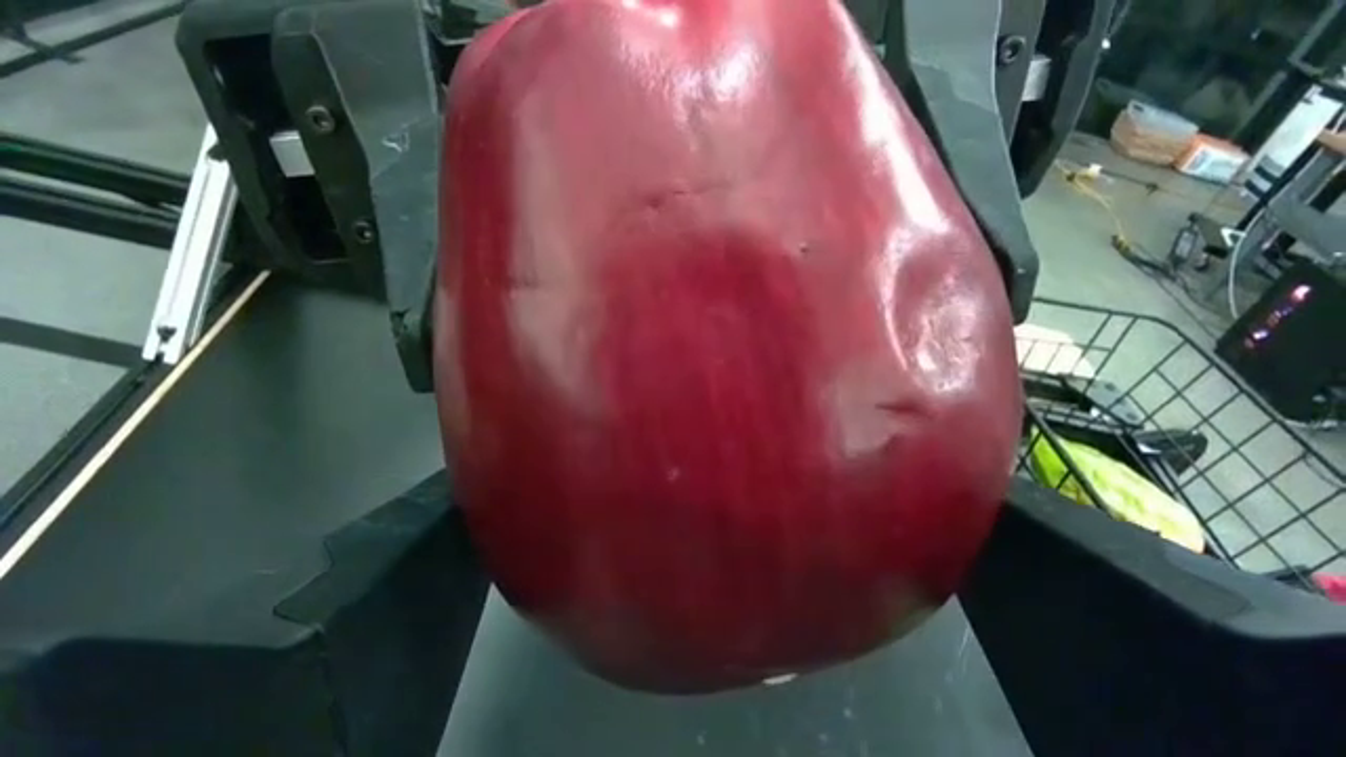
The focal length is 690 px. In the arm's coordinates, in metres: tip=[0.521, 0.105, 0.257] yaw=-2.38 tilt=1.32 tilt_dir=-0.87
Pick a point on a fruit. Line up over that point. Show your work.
Fruit: pixel (716, 360)
Where the gripper would land: (736, 488)
Offset right in the image ≈ -0.015 m
Offset up in the image ≈ -0.022 m, after correcting for the viewing angle (in raw pixels, the point is above the landing spot)
Image right, in the arm's axes = (cos(yaw), sin(yaw)) = (cos(-2.38), sin(-2.38)) = (-0.724, -0.690)
Image up, in the arm's axes = (-sin(yaw), cos(yaw)) = (0.690, -0.724)
Move = offset right × image right + offset up × image up = -0.015 × (-0.724, -0.690) + (-0.022) × (0.690, -0.724) = (-0.004, 0.026) m
Target = tip + move = (0.521, 0.105) + (-0.004, 0.026) = (0.517, 0.131) m
Distance to move = √((-0.004)² + 0.026²) = 0.026 m
Lined up before the move (within 0.02 m)? 0.026 ≥ 0.02, so no
